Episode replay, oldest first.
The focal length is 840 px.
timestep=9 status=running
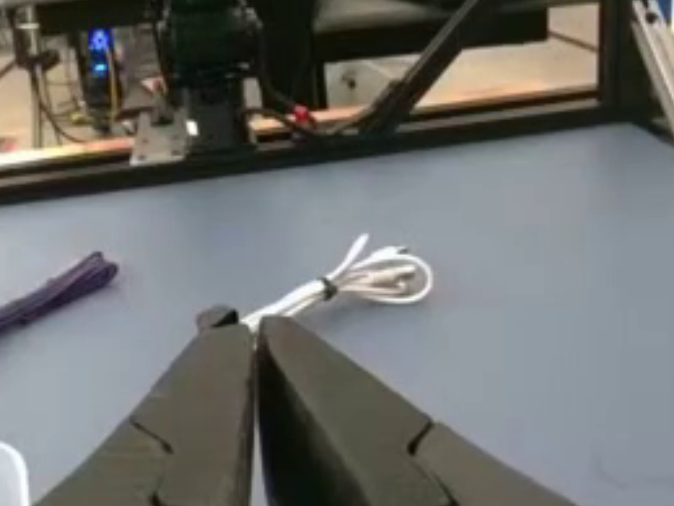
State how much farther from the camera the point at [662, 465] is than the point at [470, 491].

30.9 centimeters.

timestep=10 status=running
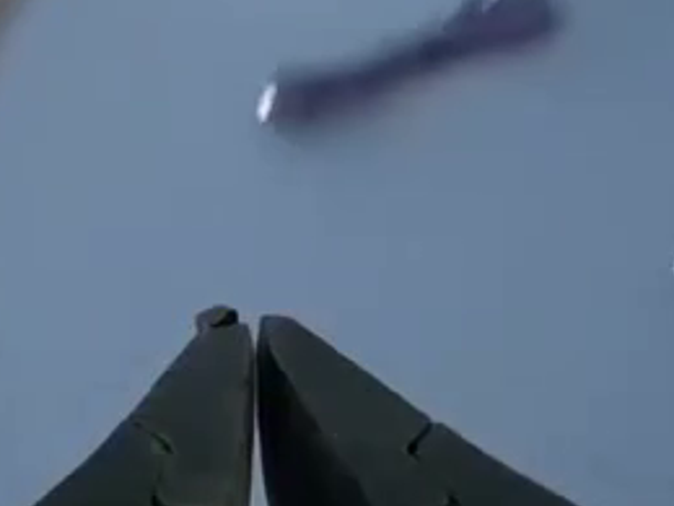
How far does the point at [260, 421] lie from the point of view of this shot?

9.2 centimeters.

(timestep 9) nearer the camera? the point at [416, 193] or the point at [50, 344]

The point at [50, 344].

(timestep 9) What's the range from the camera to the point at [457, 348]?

45.5 centimeters.

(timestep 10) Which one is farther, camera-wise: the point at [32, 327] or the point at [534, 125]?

The point at [534, 125].

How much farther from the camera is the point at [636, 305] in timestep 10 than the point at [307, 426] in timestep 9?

32.5 centimeters.

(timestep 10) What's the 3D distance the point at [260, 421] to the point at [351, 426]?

1.9 centimeters.

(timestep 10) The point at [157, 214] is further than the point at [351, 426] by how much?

29.5 centimeters.

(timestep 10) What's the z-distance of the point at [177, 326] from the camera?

35.2 centimeters.

